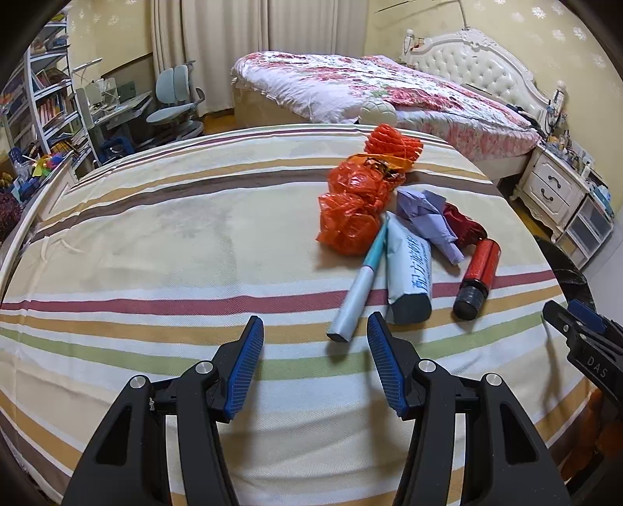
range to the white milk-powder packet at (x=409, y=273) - 12.8 cm
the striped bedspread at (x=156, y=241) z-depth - 17.6 cm
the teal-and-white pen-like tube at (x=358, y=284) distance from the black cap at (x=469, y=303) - 7.3 cm
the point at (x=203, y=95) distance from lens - 162.2 cm
